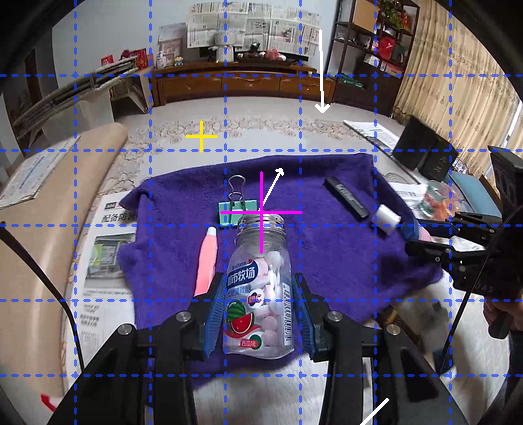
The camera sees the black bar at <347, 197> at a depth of 25 cm.
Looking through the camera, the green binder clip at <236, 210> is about 21 cm away.
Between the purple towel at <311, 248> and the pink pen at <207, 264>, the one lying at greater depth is the purple towel.
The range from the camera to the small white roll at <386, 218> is 22 cm.
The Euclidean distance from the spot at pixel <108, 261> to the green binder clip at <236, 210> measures 16 cm.
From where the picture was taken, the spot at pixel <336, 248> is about 21 cm away.
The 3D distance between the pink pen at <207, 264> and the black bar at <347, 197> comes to 20 cm.
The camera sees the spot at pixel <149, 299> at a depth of 14 cm.
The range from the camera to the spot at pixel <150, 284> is 15 cm.
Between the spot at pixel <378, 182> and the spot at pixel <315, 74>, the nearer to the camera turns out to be the spot at pixel <378, 182>.
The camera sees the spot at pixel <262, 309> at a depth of 9 cm.
